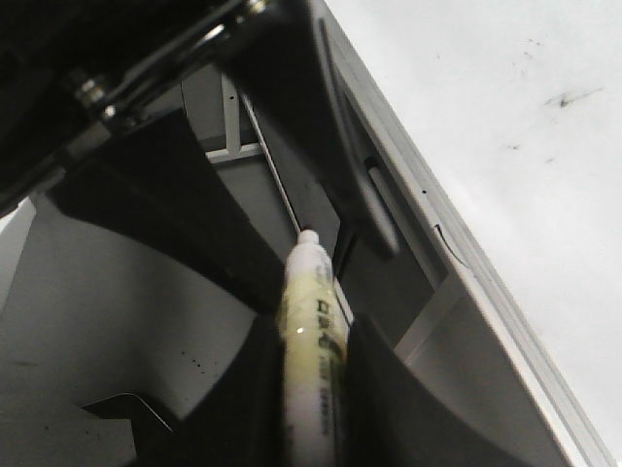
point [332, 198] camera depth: 11.8 centimeters
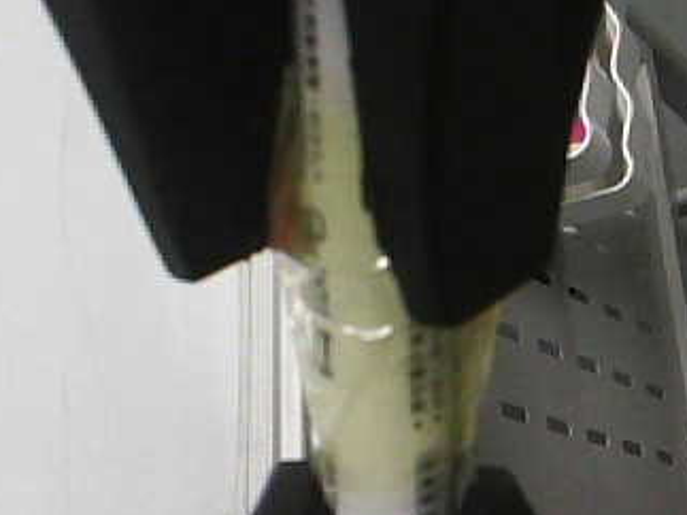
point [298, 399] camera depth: 28.5 centimeters
